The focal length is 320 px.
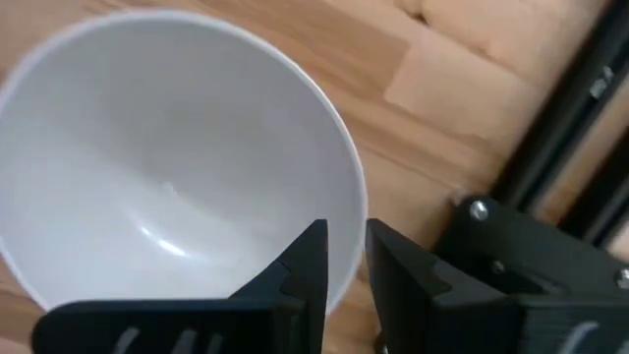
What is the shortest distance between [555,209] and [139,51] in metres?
0.255

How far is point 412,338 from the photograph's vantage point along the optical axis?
68mm

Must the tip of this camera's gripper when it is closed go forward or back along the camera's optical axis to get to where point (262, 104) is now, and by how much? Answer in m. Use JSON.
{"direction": "forward", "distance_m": 0.051}

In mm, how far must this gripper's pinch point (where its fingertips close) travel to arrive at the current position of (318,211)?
61

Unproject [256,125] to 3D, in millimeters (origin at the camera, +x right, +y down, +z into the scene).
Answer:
(-34, -28, 171)

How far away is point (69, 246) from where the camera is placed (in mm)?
157

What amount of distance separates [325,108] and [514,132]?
13.0cm

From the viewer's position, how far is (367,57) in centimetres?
18.6

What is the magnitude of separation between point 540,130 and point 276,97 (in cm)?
15.4

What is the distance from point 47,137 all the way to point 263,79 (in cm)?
9.9

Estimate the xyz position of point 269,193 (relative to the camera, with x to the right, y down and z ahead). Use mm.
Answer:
(-29, 9, 187)

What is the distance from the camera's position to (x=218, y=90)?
0.161m

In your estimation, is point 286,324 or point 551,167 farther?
point 551,167

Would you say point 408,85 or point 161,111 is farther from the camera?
point 408,85

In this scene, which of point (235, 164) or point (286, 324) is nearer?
point (286, 324)

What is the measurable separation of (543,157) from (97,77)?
23.6cm

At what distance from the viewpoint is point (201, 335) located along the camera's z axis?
0.036 m

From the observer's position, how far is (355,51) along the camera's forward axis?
0.185 meters

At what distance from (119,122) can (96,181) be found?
34mm

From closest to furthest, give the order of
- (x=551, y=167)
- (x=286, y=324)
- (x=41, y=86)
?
(x=286, y=324), (x=41, y=86), (x=551, y=167)

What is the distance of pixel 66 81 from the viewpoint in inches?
5.23

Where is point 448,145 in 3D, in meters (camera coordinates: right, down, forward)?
(0.080, -0.021, 0.200)

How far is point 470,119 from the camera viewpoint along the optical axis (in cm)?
19.6

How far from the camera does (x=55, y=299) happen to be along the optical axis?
0.472ft

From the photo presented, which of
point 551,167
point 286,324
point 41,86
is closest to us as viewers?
point 286,324

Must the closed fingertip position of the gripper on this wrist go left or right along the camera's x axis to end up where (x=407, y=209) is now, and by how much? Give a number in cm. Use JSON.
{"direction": "right", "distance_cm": 4.7}

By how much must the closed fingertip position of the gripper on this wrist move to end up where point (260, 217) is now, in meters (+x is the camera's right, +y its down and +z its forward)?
(-0.046, 0.005, 0.082)
